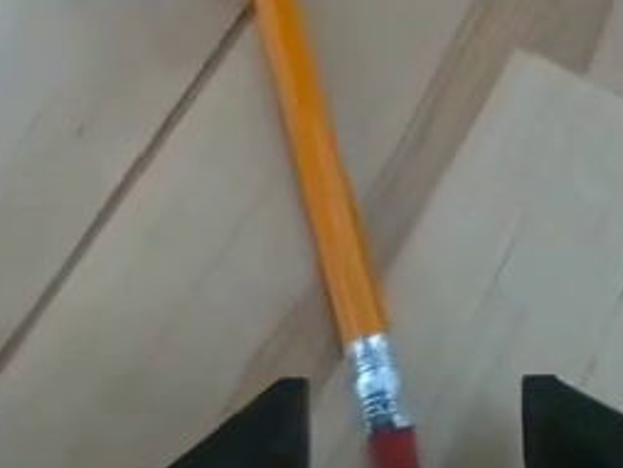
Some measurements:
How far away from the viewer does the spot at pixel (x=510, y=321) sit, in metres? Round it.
0.13 metres

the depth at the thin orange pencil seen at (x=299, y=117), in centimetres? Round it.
13 centimetres

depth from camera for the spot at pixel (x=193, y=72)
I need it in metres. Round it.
0.14 metres

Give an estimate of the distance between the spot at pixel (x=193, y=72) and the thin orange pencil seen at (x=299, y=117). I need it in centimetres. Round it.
2 centimetres

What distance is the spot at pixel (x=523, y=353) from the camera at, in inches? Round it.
5 inches

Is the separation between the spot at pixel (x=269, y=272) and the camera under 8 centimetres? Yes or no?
no

